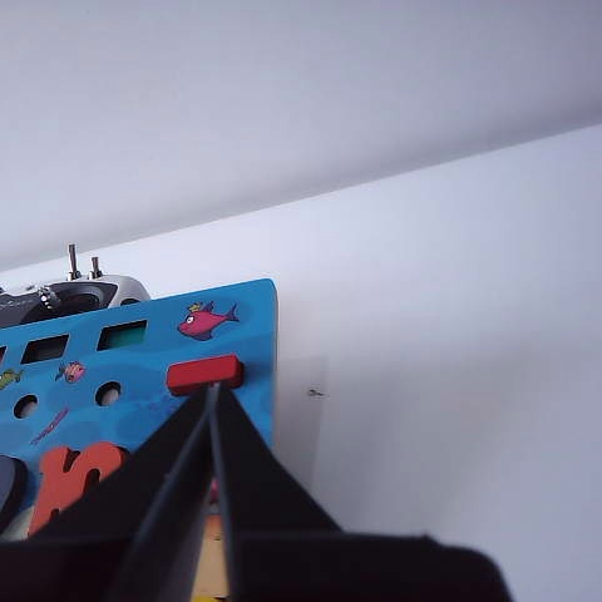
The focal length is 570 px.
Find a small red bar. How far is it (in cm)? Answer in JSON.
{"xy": [187, 375], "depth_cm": 24.7}
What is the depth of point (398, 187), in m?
0.516
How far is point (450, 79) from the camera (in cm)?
50.6
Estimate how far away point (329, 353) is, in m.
0.334
